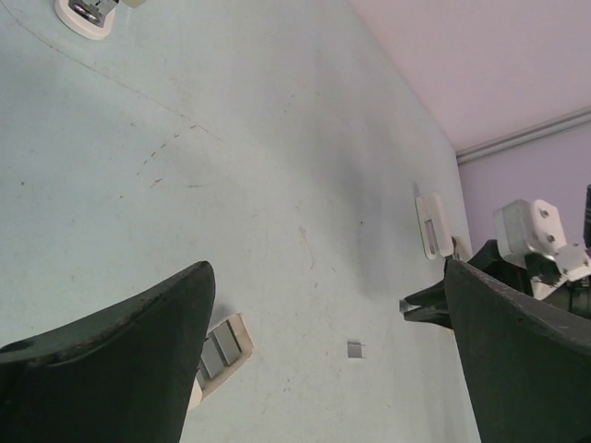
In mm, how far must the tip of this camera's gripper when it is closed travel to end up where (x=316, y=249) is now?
242

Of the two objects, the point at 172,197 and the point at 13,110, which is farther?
the point at 172,197

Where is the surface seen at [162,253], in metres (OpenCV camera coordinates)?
(-0.083, 0.020, 0.259)

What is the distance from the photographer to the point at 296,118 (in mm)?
422

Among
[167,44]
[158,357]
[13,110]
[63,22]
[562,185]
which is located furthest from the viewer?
[562,185]

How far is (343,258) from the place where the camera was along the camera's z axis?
42.7cm

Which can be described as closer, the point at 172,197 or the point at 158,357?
the point at 158,357

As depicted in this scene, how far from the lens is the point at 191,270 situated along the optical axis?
0.135 m

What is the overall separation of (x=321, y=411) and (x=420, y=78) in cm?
66.1

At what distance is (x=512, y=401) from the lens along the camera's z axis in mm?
90

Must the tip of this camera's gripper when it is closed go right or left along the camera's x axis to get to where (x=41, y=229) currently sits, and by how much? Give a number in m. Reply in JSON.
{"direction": "left", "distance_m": 0.139}

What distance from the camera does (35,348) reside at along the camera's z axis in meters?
0.077

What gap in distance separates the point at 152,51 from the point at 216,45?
72 mm

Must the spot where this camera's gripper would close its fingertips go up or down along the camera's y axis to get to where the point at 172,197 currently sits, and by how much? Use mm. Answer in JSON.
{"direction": "up", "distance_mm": 35}

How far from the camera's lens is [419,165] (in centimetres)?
71.2

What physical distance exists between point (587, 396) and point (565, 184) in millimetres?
945

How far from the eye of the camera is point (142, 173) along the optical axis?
263 millimetres

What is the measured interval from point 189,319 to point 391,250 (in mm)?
431

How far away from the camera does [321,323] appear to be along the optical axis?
0.367 m

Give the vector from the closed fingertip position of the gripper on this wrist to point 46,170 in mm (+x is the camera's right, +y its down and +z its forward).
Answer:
(-141, -45, 69)

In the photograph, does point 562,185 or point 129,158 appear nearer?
point 129,158

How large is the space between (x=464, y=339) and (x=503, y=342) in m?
0.030

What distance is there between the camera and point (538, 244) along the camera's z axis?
0.831 feet

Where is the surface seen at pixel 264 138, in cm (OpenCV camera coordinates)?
(-2.8, -7.6, 37.0)

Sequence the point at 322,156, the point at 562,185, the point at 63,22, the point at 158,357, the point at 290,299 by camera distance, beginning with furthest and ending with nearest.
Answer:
the point at 562,185
the point at 322,156
the point at 290,299
the point at 63,22
the point at 158,357

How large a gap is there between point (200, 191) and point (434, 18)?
0.562 metres

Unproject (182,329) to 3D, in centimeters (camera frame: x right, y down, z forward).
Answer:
(-3.3, 3.2, 12.1)
